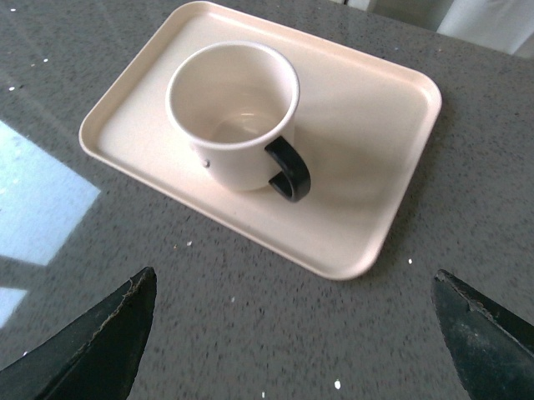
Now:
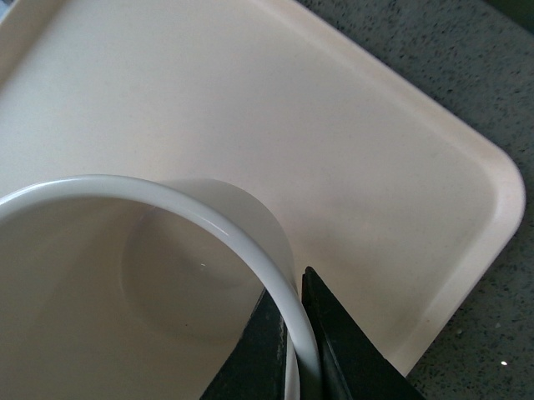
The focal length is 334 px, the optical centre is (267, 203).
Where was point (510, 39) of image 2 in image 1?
[407, 30]
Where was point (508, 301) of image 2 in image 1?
[455, 152]
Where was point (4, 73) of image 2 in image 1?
[136, 86]
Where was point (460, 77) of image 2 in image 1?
[387, 50]
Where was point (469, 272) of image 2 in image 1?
[423, 137]
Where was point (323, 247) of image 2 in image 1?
[332, 141]
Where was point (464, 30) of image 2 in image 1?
[382, 30]
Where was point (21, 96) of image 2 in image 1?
[145, 95]
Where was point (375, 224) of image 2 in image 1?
[360, 124]
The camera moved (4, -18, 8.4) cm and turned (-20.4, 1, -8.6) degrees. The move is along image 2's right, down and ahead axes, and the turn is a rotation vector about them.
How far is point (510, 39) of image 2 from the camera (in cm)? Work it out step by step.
Same point in image 1: (407, 30)
Lens distortion: small
With the camera's turn undone = (407, 30) rotated by (20.4, -1, 8.6) degrees = (483, -128)
Disparity in y = -128 - 39 = -167 px
Pixels from centre = -128 - 203 = -331 px
Depth = (focal length · move down - pixels from centre · move ahead) / disparity = (334 · (-18) - (-331) · 8.4) / (-167) = (-6012 - (-2780.4)) / (-167) = -3231.6 / (-167) = 19.4 cm
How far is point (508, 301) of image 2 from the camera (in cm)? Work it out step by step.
Same point in image 1: (455, 152)
Lens distortion: small
With the camera's turn undone = (455, 152) rotated by (20.4, -1, 8.6) degrees = (483, 53)
Disparity in y = 53 - 301 = -248 px
Pixels from centre = 53 - 203 = -150 px
Depth = (focal length · move down - pixels from centre · move ahead) / disparity = (334 · (-18) - (-150) · 8.4) / (-248) = (-6012 - (-1260)) / (-248) = -4752 / (-248) = 19.2 cm
